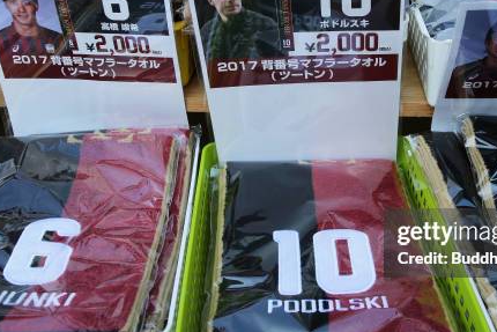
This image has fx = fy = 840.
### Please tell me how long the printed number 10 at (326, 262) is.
roughly 8.4 cm

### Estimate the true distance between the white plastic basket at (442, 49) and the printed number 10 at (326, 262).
roughly 24.1 cm

